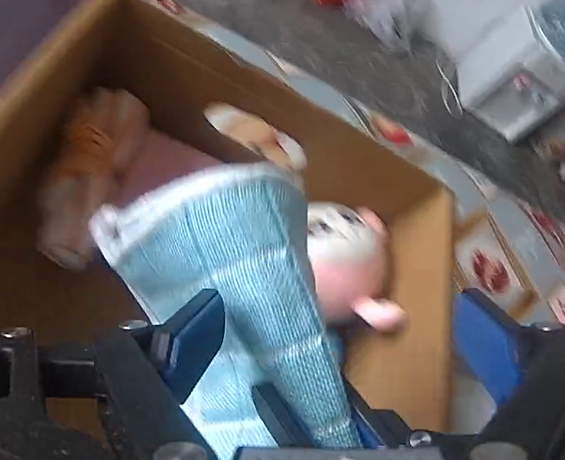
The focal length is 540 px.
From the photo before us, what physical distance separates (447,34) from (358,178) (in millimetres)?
1576

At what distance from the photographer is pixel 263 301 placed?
0.568 ft

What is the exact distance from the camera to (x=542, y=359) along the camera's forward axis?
0.084m

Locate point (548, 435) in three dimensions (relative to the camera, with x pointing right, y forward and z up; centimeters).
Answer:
(3.5, 6.3, -2.9)

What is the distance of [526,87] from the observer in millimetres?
1568

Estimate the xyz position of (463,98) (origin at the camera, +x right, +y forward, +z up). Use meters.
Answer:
(0.603, 1.696, 0.435)

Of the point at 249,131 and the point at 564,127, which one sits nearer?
the point at 249,131

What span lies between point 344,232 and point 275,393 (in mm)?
194

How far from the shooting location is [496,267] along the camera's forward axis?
22.55 inches

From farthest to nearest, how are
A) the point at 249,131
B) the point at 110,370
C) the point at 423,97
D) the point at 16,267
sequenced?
the point at 423,97, the point at 249,131, the point at 16,267, the point at 110,370

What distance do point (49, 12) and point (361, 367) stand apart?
1.415 feet

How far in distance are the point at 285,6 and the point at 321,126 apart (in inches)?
47.51

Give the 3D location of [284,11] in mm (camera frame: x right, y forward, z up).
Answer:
(-2, 1427, 607)

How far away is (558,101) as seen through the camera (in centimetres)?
157.1

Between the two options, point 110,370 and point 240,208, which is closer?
point 110,370

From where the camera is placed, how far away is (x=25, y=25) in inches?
17.59

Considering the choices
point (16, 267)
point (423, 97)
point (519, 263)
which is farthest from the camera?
point (423, 97)

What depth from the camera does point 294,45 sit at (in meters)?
1.374

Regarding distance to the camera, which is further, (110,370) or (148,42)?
(148,42)

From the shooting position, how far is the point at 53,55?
0.269 m

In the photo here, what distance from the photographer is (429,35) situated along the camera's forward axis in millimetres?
1755

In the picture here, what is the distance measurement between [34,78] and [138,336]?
0.208m

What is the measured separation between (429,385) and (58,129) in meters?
0.282
